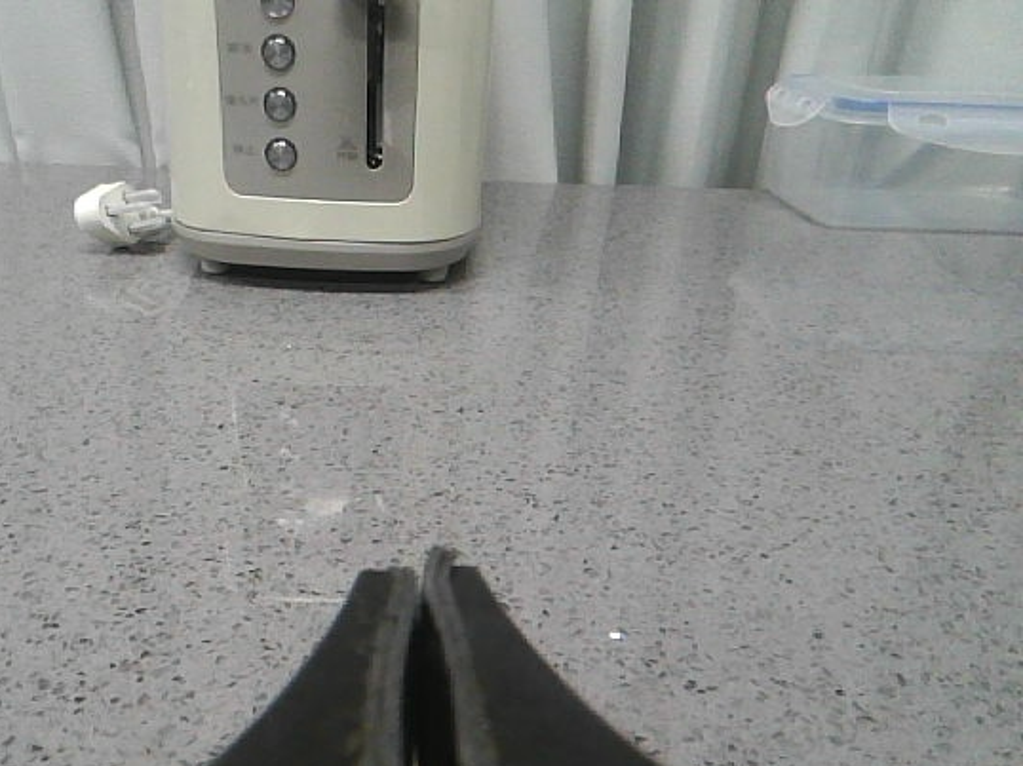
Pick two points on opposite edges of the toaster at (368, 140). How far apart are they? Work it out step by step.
Actual span ≈ 13.9 cm
Edges: (172, 140), (482, 140)
Apparent span = 482 − 172 = 310 px
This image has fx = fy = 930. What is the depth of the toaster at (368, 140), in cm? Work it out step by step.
Distance = focal length × actual span / apparent span = 930 × 13.9 / 310 = 41.7 cm
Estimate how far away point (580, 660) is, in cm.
21.8
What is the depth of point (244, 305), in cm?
42.2
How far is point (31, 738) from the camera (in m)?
0.192
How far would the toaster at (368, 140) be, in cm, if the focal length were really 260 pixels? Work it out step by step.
Distance = focal length × actual span / apparent span = 260 × 13.9 / 310 = 11.7 cm
